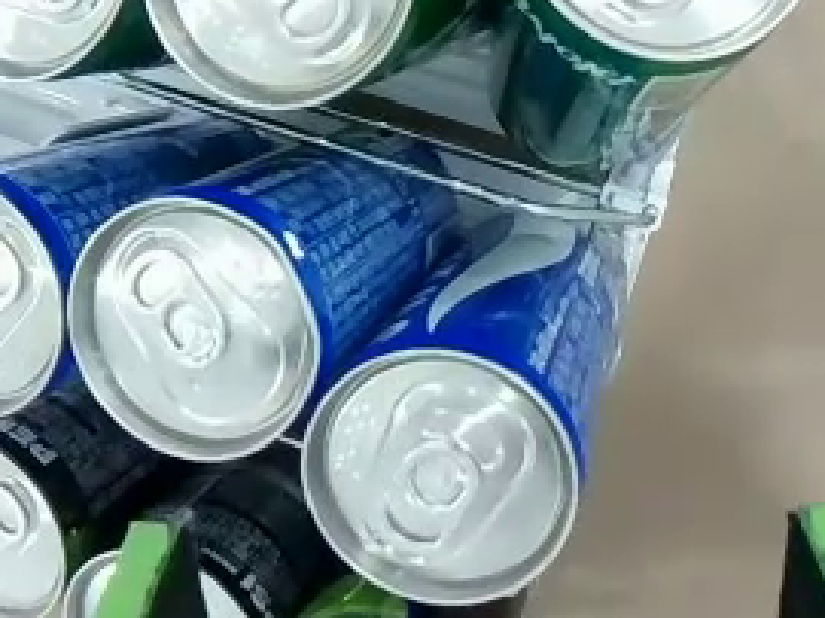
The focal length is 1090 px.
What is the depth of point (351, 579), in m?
0.241
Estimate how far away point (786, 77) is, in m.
0.313
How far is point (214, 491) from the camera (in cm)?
26.2
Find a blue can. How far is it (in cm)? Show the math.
Pixel: (445, 442)
Endpoints: (344, 373), (586, 435)
Apparent size = sqrt((586 - 344)**2 + (435 - 373)**2) = 250 px
Actual size ~ 4.5 cm
Depth = focal length * actual size / apparent size = 1090 * 4.5 / 250 = 19.6 cm
